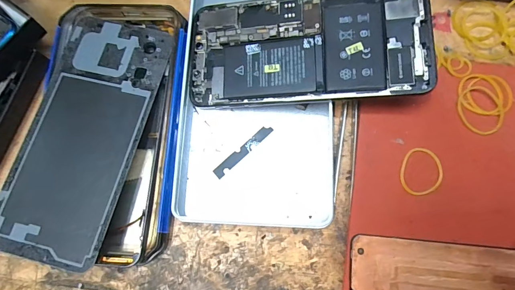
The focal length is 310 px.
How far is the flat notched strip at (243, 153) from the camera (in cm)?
21.0
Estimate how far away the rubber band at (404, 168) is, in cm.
19.5
